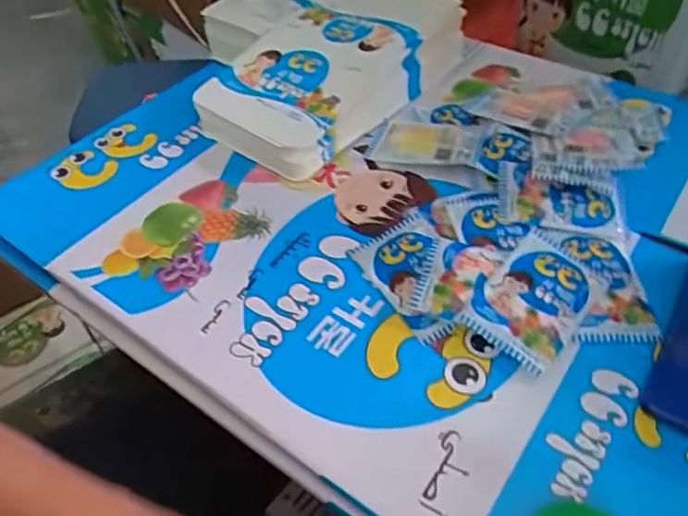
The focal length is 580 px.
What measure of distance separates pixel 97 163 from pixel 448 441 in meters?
0.396

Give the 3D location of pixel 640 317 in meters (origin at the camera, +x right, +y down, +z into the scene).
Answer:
(0.208, 0.042, 0.410)

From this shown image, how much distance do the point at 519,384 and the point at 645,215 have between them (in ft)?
0.837

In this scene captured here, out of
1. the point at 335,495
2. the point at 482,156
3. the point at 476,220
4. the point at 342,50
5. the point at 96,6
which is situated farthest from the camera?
the point at 96,6

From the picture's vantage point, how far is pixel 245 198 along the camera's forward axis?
0.505 meters

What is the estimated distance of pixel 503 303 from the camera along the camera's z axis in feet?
1.313

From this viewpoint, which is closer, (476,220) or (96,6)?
(476,220)

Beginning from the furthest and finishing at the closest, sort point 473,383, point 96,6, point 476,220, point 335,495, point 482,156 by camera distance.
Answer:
point 96,6, point 482,156, point 476,220, point 473,383, point 335,495

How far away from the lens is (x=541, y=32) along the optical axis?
102.0cm

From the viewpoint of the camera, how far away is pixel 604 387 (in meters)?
0.380

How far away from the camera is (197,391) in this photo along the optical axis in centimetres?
39.3

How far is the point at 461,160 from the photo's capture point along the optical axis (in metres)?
0.513

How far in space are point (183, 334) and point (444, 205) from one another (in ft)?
0.745

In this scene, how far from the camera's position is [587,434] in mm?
356

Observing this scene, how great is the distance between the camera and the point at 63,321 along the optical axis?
72.2 cm

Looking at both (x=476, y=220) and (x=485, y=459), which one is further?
(x=476, y=220)

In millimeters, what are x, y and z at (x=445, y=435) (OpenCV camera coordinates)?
(62, 109, 358)

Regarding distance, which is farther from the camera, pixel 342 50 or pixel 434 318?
pixel 342 50

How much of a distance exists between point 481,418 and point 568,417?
5.4 centimetres

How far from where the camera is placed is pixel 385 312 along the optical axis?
425mm

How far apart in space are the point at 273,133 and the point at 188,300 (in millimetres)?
171

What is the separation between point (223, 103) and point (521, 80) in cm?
31.4

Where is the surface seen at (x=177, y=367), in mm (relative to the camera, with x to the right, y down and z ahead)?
(-114, 75, 399)
